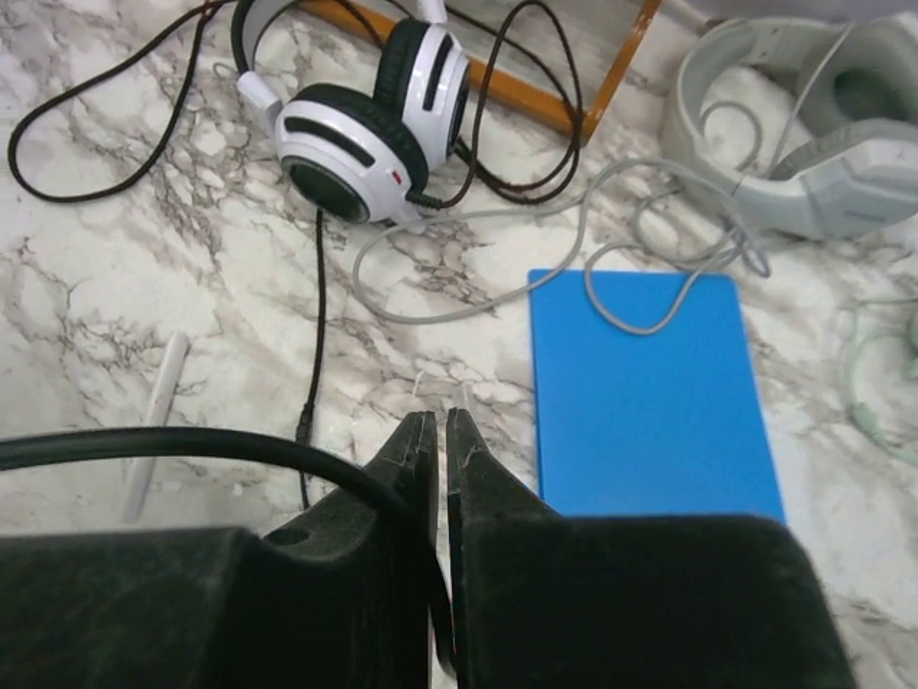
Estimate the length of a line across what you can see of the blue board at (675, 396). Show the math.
Physical span: about 15.9 cm
Edges: (537, 403), (756, 392)
Span in pixels = sqrt((756 - 537)^2 + (403 - 392)^2) = 219 px
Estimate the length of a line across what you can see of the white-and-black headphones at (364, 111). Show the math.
Physical span: about 14.0 cm
Edges: (253, 111), (464, 111)
Span in pixels = 464 - 253 = 211 px
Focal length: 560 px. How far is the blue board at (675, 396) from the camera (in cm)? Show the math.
Distance from the camera = focal length * physical span / span in pixels = 560 * 15.9 / 219 = 40.7 cm
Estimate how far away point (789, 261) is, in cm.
44.2
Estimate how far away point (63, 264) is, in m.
0.394
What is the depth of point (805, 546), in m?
0.382
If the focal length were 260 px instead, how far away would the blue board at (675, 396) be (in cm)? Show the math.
Distance from the camera = focal length * physical span / span in pixels = 260 * 15.9 / 219 = 18.9 cm
